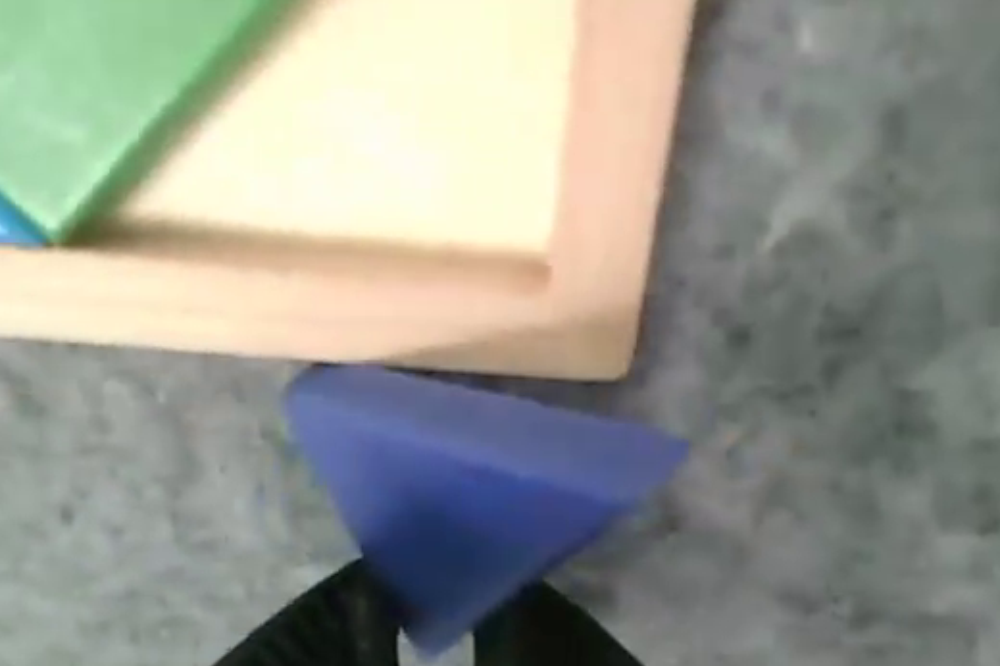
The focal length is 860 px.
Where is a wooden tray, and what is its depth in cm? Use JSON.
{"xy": [466, 230], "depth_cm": 9.7}
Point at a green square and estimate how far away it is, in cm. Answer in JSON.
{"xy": [56, 89], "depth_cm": 8.8}
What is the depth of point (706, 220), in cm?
9.8
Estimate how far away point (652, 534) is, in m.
0.118
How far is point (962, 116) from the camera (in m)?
0.092
